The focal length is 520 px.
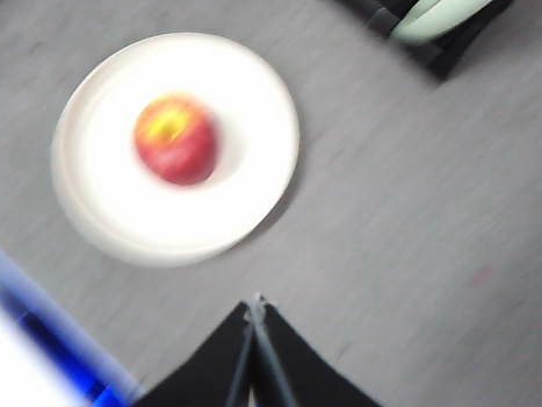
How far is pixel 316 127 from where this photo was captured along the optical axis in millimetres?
482

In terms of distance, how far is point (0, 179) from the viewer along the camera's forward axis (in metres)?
0.45

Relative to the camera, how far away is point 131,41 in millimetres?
502

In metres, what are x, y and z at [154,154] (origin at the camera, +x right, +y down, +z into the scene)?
(-0.089, -0.038, 0.399)

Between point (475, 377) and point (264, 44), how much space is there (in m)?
0.35

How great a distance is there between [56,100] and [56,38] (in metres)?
0.07

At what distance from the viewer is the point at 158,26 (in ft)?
1.67

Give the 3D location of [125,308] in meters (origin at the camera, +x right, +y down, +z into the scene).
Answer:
(-0.118, 0.086, 0.423)

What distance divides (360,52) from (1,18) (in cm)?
34.6

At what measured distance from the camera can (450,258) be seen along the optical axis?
0.45m

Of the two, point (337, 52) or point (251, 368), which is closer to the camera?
point (251, 368)

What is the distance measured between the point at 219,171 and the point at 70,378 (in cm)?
20.7

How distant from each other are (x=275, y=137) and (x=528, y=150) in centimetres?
22.9

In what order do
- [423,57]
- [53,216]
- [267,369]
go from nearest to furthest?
[267,369]
[53,216]
[423,57]

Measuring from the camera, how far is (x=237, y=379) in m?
0.09

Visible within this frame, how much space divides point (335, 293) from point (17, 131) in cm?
31.4

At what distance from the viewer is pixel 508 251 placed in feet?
1.47

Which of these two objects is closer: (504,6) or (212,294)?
(212,294)

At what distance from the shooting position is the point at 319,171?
46.9 cm

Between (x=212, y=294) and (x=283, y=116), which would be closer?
(x=212, y=294)

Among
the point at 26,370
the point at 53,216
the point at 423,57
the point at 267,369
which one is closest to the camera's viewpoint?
the point at 267,369

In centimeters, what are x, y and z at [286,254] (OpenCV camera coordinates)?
(1.3, 4.3, 44.4)

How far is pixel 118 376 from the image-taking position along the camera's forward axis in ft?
1.33
